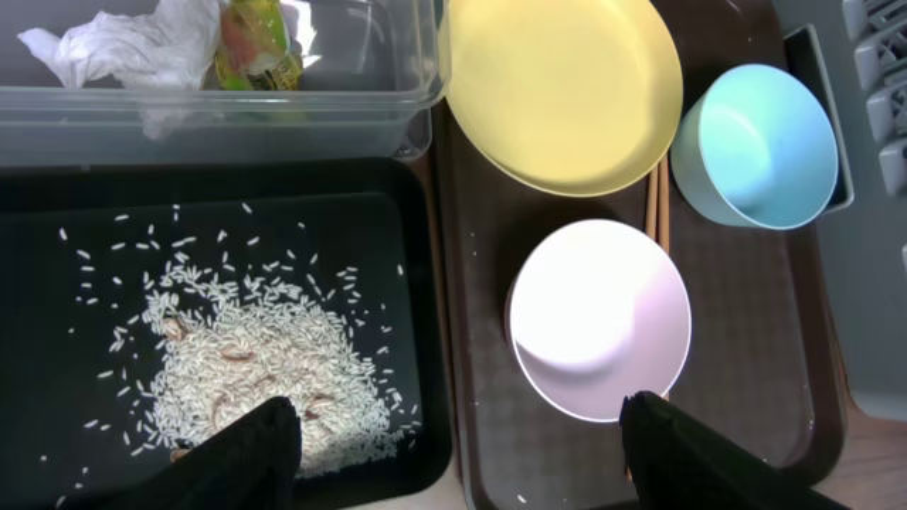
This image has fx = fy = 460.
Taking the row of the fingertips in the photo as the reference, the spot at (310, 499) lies below it.
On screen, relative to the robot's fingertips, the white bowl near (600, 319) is higher.
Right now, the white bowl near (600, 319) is 25.2 centimeters from the gripper tips.
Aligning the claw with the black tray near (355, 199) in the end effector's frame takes 6.5 centimeters left and 2.6 centimeters down.
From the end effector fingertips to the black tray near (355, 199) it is 22.3 centimeters.
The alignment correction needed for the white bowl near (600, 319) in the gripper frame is 10.1 centimeters right and 11.1 centimeters down.
